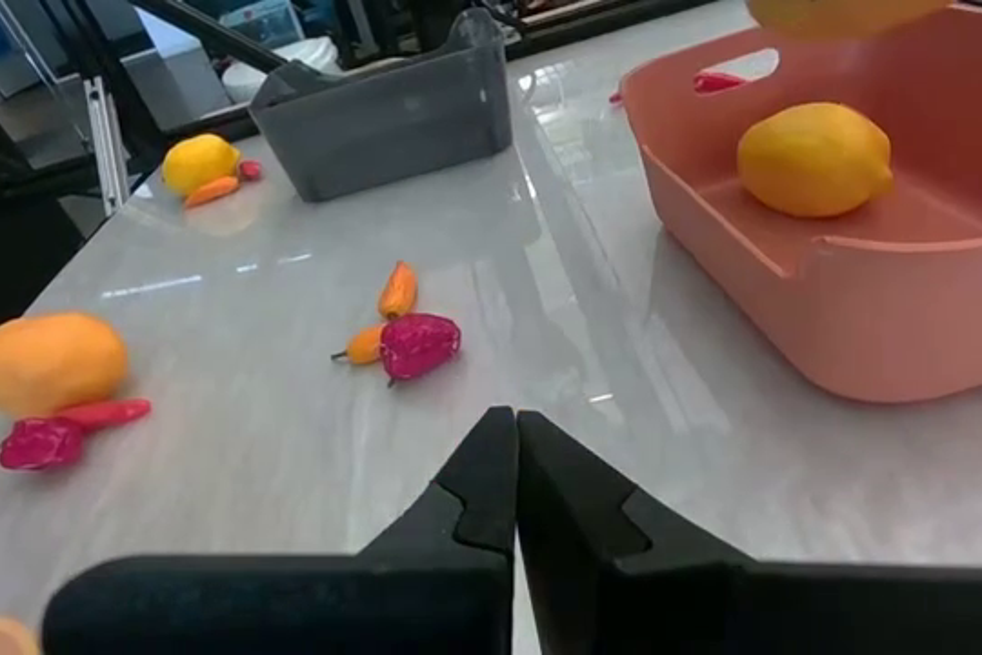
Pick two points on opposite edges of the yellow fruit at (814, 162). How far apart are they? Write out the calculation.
Actual span ≈ 5.4 cm
Opposite edges: (811, 105), (818, 217)
Span in pixels = √((818 − 811)² + (217 − 105)²) = 112 px
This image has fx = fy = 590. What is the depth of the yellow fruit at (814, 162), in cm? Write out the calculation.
Depth = focal length × actual span / span in pixels = 590 × 5.4 / 112 = 28.4 cm
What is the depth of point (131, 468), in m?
0.287
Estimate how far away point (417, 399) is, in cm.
27.7
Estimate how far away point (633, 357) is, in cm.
26.4
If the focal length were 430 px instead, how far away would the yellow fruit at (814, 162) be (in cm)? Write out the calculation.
Depth = focal length × actual span / span in pixels = 430 × 5.4 / 112 = 20.7 cm
